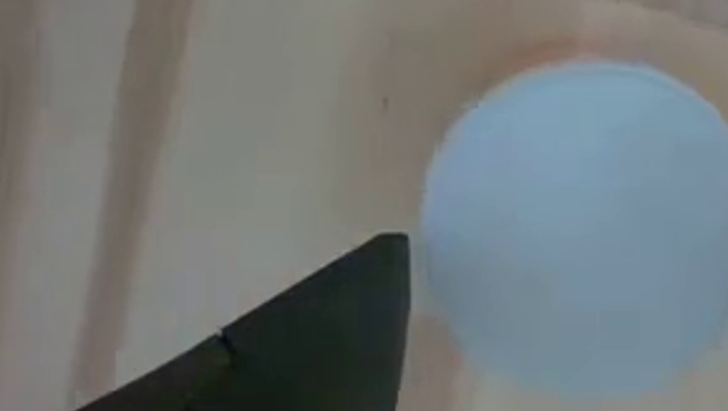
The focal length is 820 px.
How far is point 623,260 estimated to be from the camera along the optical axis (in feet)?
0.338

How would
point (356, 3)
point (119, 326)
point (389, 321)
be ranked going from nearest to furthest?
point (389, 321) → point (356, 3) → point (119, 326)

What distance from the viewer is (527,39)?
16.1cm

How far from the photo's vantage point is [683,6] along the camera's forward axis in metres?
0.153

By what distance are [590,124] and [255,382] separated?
5.3 centimetres

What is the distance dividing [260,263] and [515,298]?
0.087 m

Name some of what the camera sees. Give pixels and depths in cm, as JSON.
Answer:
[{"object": "white cap", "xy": [590, 225], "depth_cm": 10.2}]

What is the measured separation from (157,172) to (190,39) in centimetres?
2.9

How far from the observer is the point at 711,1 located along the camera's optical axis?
152 mm

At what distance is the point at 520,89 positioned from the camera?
10.0 centimetres

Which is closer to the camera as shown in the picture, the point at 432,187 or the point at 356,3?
the point at 432,187

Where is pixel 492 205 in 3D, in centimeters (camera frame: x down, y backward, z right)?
(0.0, -10.4, 1.7)

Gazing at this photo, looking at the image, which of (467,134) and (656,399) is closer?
(467,134)

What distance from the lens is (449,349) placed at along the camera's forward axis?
18.2 centimetres

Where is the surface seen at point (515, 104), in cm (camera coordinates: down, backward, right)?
(-1.2, -10.0, 1.9)

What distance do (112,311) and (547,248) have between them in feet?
0.385

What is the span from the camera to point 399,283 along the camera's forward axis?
98 mm

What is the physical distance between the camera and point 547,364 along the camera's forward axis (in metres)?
0.108
